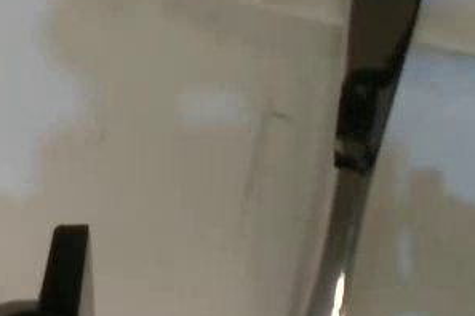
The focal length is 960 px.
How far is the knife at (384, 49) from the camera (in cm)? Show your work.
Physical span ≈ 1.4 cm
Opposite edges: (348, 42), (405, 54)
Apparent span = sqrt((405 - 348)^2 + (54 - 42)^2) = 58 px
Distance from the camera = focal length * physical span / apparent span = 960 * 1.4 / 58 = 23.2 cm
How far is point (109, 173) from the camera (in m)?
0.286
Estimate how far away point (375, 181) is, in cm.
26.2
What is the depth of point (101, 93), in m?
0.286
